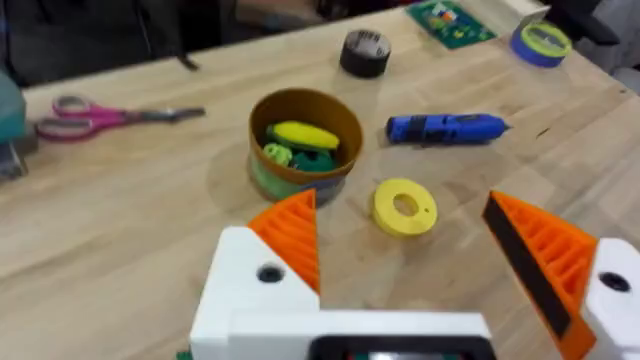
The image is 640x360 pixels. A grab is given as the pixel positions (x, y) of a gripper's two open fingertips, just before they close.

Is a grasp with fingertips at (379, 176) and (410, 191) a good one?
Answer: No

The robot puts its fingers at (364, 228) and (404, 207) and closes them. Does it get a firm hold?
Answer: Yes

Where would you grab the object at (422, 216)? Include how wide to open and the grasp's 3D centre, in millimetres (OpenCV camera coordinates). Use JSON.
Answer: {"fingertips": [[402, 210], [436, 233]], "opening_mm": 53, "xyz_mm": [140, 52, 498]}

